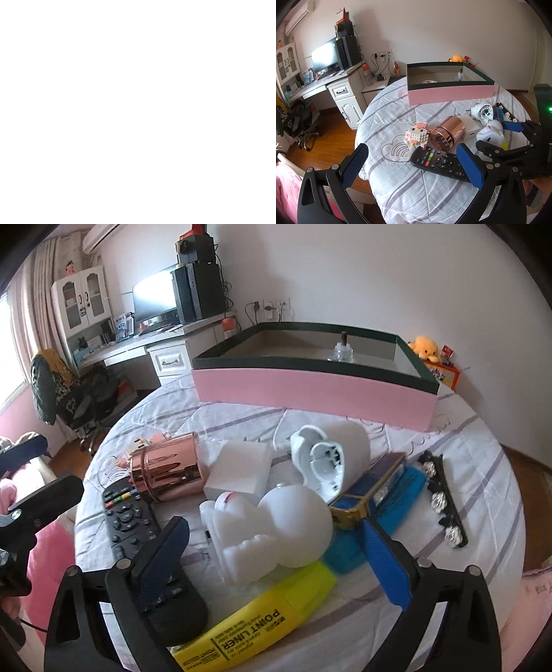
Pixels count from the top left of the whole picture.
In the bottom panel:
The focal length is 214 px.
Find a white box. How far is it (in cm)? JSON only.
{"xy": [242, 472], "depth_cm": 14.1}
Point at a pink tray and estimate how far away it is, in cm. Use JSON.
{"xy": [311, 390], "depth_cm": 20.2}
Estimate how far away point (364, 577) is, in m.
0.100
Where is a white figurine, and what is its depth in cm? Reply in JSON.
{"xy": [276, 534], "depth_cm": 8.9}
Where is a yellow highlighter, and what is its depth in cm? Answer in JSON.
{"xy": [259, 620], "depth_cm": 8.0}
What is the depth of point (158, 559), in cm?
7.3
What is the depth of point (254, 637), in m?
0.074
